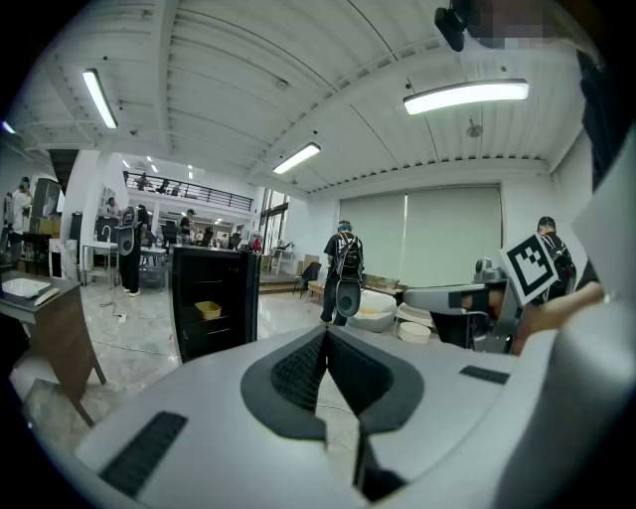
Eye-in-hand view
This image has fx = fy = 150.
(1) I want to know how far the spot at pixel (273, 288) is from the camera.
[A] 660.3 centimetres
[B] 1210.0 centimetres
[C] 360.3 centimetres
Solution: [C]
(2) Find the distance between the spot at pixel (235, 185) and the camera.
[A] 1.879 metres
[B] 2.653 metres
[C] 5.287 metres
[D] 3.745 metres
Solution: [C]
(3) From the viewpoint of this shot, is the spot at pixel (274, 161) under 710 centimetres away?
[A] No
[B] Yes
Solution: [B]
